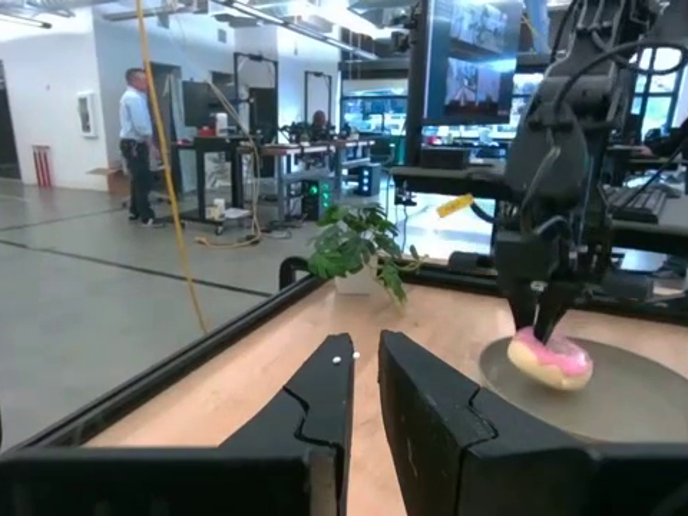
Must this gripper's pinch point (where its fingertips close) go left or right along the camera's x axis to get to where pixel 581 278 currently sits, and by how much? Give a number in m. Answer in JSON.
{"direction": "right", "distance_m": 0.207}

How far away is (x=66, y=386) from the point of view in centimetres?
175.8

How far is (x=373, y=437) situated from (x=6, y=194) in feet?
19.548

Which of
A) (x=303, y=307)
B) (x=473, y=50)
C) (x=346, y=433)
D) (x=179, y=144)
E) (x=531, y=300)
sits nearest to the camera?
(x=346, y=433)

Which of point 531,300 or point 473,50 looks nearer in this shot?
point 531,300

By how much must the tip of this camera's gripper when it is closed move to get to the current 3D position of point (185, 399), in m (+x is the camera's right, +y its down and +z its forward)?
(-0.155, 0.114, 0.321)

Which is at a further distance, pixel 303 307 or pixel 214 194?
pixel 214 194

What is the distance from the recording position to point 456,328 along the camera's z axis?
60.1 centimetres

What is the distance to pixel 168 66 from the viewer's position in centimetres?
469.7

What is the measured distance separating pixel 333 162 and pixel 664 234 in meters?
3.637

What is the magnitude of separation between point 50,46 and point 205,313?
4.289m

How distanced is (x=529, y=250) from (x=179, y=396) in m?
0.347

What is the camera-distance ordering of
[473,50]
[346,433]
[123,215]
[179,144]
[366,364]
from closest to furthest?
1. [346,433]
2. [366,364]
3. [473,50]
4. [179,144]
5. [123,215]

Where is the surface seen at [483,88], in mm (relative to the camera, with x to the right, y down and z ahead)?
(415, -507, 1412)

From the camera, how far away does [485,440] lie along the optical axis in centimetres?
5.9

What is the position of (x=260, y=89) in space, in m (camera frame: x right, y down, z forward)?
(-0.779, -1.550, 4.243)

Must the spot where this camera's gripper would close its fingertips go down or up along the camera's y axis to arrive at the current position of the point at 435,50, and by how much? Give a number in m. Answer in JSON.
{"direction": "up", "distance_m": 0.524}

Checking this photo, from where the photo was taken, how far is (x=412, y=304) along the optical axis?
68.0 cm

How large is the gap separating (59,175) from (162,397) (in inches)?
229.92

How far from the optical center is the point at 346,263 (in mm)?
666

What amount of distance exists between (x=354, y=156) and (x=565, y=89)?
4168 millimetres

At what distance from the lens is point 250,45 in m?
4.747

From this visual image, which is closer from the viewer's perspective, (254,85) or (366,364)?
(366,364)

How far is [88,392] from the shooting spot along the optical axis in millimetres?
1731

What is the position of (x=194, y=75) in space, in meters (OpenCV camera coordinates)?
(-1.571, -1.909, 4.765)

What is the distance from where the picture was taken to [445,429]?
65 mm

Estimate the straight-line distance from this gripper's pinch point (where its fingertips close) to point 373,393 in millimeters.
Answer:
362
